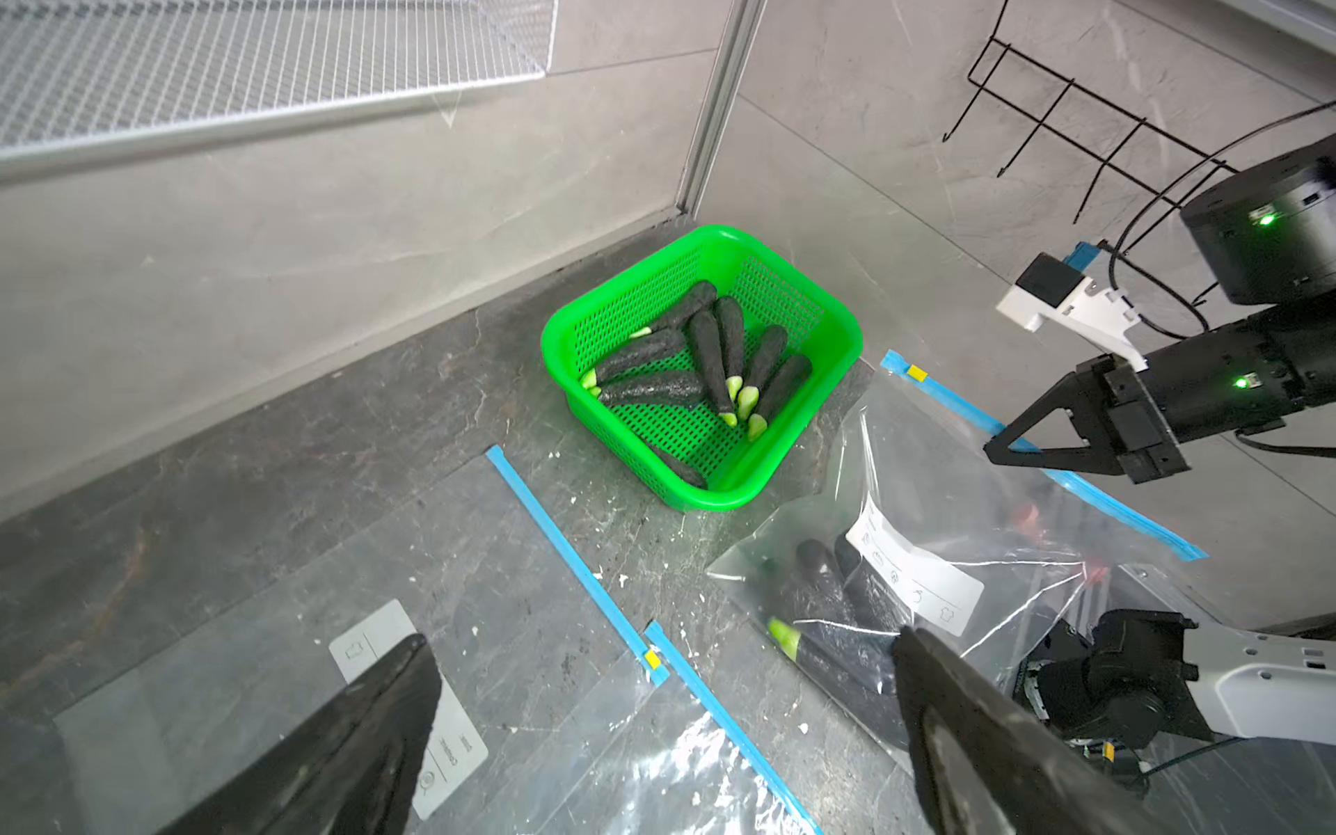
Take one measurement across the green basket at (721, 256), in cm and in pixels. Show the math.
Real span: about 26.4 cm
Edge pixels: (600, 286), (797, 437)
Span in pixels = sqrt((797 - 600)^2 + (437 - 286)^2) = 248 px
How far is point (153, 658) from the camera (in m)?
0.33
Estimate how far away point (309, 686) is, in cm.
34.8
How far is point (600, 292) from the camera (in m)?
0.52
